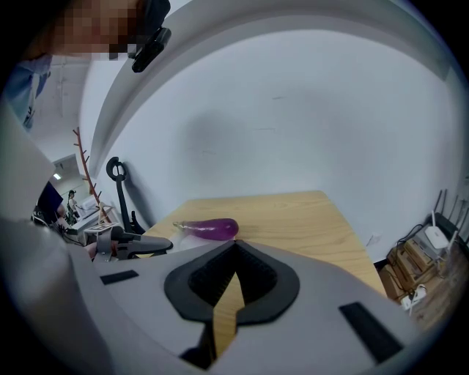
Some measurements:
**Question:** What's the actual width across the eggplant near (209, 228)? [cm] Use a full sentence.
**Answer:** The physical width of the eggplant near (209, 228) comes out to 4.1 centimetres.

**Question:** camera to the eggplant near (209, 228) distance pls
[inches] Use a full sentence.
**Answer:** The distance between the lens and the eggplant near (209, 228) is 8.8 inches.

